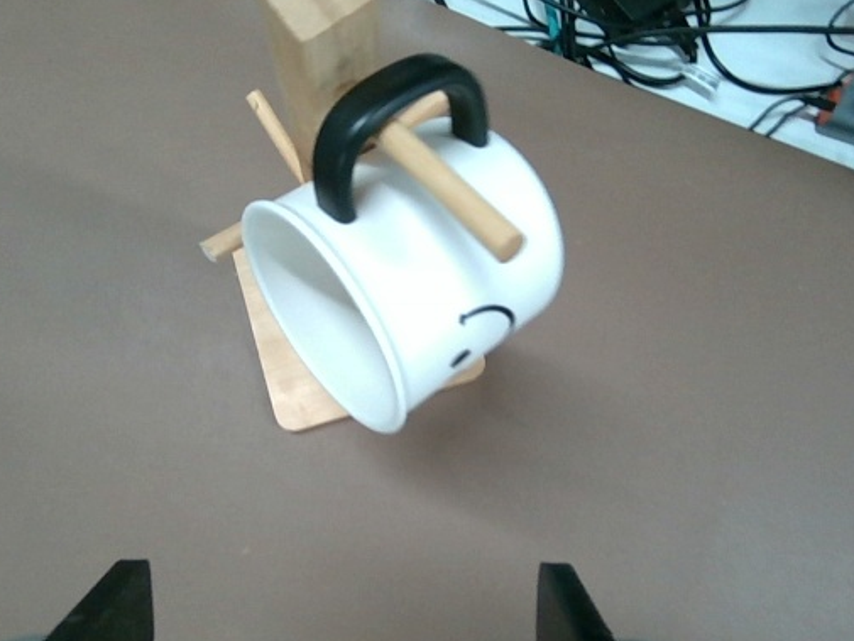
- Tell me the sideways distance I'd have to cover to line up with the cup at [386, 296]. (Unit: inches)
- Just about 0.4 inches to the right.
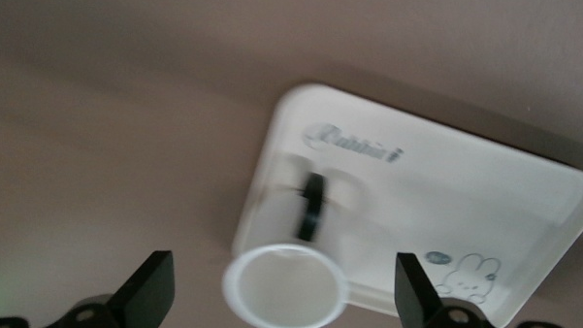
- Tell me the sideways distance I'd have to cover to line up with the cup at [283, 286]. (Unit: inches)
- Just about 0.5 inches to the left.
